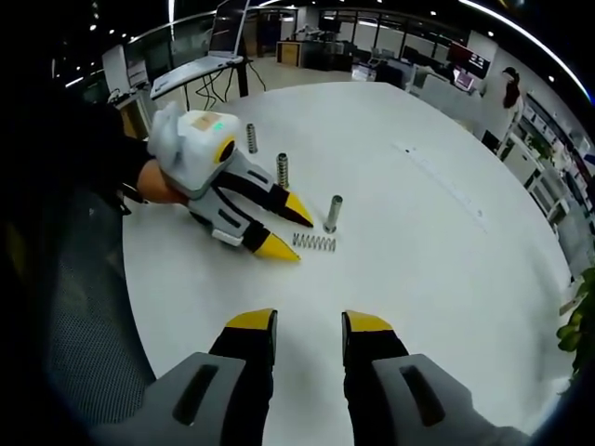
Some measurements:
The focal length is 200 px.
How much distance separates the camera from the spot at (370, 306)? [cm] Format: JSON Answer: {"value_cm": 20.1}
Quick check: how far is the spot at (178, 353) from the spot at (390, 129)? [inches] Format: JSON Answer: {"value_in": 24.1}
